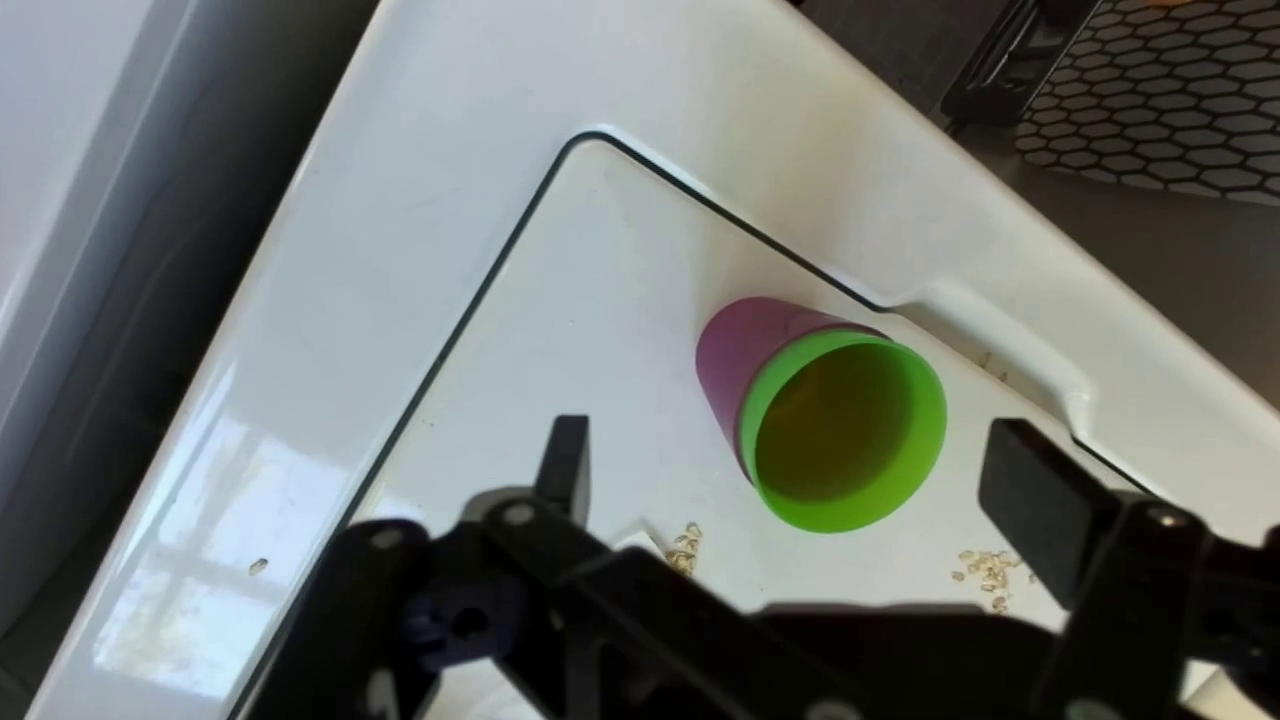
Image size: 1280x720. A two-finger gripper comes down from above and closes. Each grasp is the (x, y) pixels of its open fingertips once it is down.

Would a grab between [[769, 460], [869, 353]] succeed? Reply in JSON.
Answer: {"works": false, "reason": "too_narrow"}

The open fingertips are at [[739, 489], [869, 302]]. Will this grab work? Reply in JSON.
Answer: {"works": true}

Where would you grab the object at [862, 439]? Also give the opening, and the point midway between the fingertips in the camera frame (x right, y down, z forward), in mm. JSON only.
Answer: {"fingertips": [[734, 482], [906, 330]], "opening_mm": 90, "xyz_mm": [68, 18, 290]}

